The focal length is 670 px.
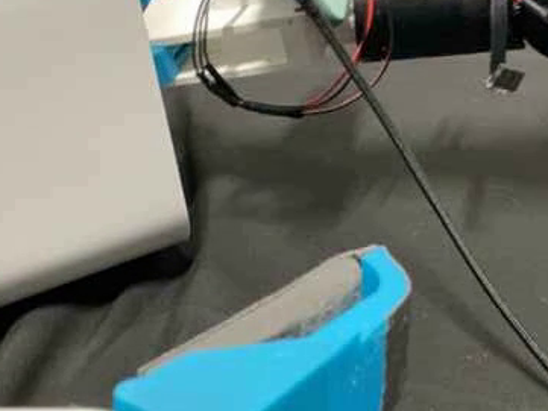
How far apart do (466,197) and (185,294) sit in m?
0.174

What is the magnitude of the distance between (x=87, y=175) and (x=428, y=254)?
179 millimetres

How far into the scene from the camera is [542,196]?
1.287 feet

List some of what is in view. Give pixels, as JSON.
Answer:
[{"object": "black cable", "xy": [492, 291]}]

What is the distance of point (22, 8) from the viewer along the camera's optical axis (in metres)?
0.265

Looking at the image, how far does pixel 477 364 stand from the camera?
293 millimetres

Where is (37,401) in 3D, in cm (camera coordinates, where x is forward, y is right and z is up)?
(30.5, -10.4, -8.6)

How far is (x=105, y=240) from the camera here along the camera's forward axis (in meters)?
0.332

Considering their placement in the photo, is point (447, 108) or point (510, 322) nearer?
point (510, 322)

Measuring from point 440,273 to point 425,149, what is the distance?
131mm

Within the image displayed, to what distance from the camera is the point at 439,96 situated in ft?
1.701

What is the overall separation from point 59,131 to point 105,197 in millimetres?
40

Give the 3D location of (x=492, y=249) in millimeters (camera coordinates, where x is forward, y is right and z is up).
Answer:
(356, 115, -23)

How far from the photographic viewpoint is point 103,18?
0.278 m

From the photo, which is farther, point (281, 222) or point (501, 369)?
point (281, 222)

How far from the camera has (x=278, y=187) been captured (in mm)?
429

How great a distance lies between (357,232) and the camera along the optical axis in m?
0.381
